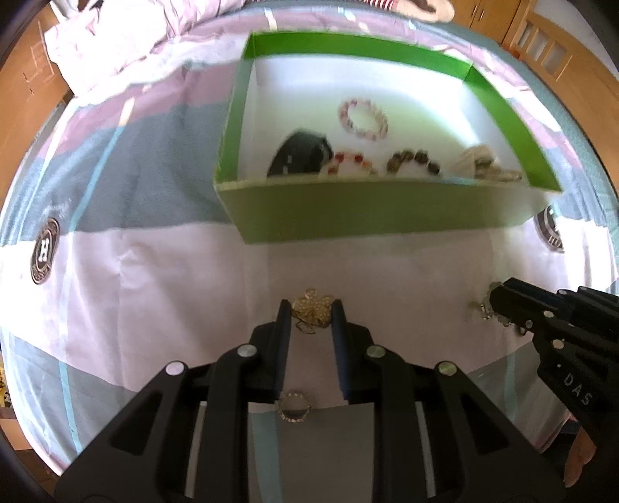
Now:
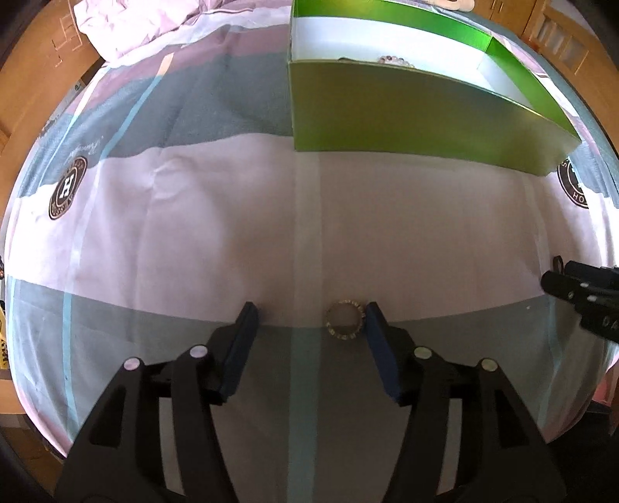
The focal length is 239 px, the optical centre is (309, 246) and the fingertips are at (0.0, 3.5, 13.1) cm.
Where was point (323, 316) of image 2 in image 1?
[275, 405]
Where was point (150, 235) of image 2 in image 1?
[125, 324]
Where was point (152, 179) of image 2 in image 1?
[118, 266]
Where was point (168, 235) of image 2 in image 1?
[141, 327]
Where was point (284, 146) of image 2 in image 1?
[233, 239]
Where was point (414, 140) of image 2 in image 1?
[369, 224]
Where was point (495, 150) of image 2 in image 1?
[461, 218]
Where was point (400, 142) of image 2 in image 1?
[355, 228]
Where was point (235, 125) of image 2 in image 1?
[187, 210]
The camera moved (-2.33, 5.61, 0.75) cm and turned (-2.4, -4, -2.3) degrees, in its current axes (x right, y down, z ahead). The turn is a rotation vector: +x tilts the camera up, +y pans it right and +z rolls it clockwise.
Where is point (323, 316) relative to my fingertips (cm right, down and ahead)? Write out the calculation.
Match in image 1: (275, 405)
Lens distortion: too large to triangulate
Depth ≈ 12.2 cm
Right of the camera = (x - centre x) · depth / focal length = (323 - 309) · 12.2 / 239 = 0.7 cm
Down from the camera = (y - centre y) · depth / focal length = (316 - 246) · 12.2 / 239 = 3.6 cm
From the fingertips = (right, down, depth) - fingertips = (0.7, 3.6, 12.2) - (0.0, 3.5, 13.1) = (0.7, 0.1, -0.9) cm
Would closing now pinch that exact spot? yes
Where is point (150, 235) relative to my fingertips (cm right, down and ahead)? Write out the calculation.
Match in image 1: (125, 324)
Lens distortion: too large to triangulate
Depth ≈ 13.8 cm
Right of the camera ≈ -11.0 cm
Down from the camera ≈ -0.8 cm
From the fingertips = (right, down, depth) - fingertips = (-11.0, -0.8, 13.8) - (0.0, 3.5, 13.1) = (-11.0, -4.3, 0.7) cm
Would closing now pinch that exact spot? no
